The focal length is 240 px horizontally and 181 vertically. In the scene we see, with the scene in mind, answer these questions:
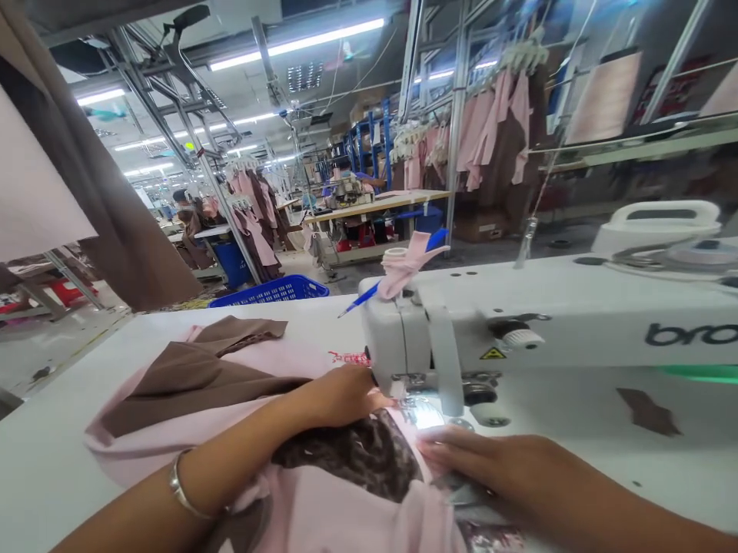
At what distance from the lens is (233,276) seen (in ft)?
6.534

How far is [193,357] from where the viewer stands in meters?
0.270

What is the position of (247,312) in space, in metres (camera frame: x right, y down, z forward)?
(-0.270, 0.107, 0.495)

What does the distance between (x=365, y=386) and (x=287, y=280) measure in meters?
1.482

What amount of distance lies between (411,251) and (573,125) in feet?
1.252

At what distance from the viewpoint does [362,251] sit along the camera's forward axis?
2.470 meters

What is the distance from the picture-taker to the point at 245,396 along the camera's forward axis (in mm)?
246

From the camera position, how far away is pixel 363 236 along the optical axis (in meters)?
2.162

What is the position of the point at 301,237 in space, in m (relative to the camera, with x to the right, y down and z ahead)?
(-0.828, -0.638, 2.892)

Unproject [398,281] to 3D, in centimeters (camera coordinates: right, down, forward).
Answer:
(1.8, 0.5, 17.6)

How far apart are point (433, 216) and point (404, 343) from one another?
216.3cm

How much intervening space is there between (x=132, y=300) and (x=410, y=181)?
2.441 metres

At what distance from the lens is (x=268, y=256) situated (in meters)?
2.123

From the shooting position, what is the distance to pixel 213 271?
2264 mm

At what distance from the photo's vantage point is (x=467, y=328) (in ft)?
0.566

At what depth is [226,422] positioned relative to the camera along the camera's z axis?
211mm

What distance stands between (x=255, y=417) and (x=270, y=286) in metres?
1.495
